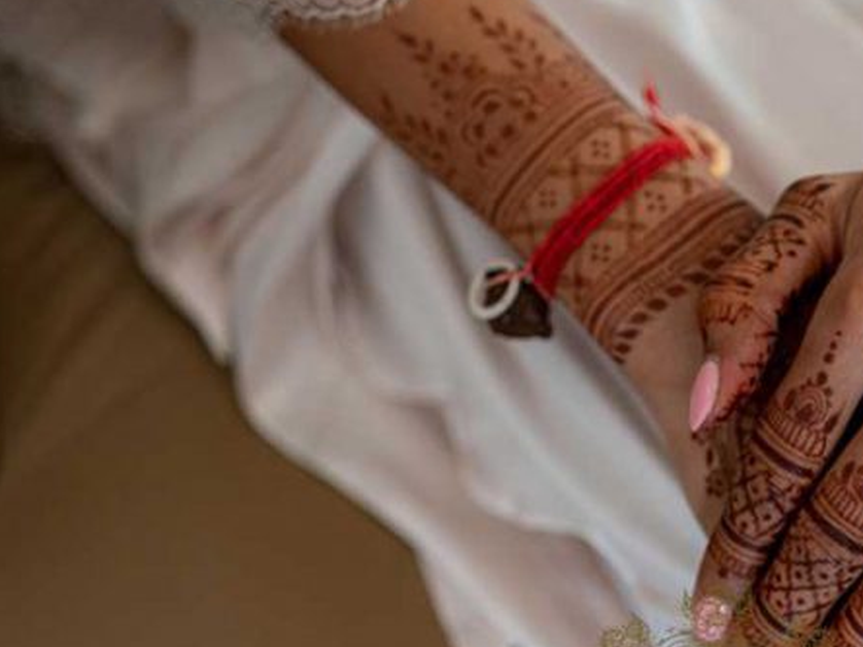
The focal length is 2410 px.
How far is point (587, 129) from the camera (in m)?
0.688
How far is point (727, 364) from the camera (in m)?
0.632
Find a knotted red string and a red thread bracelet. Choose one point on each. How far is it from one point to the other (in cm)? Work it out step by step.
Knotted red string: at (607, 197), depth: about 68.2 cm
Red thread bracelet: at (582, 218), depth: about 68.4 cm
Difference across the image: about 1.0 cm
Depth difference = 68.4 - 68.2 = 0.2 cm
Total distance = sqrt(difference across the image^2 + depth difference^2) = sqrt(1.0^2 + 0.2^2) = 1.0 cm
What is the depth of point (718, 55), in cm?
74.3
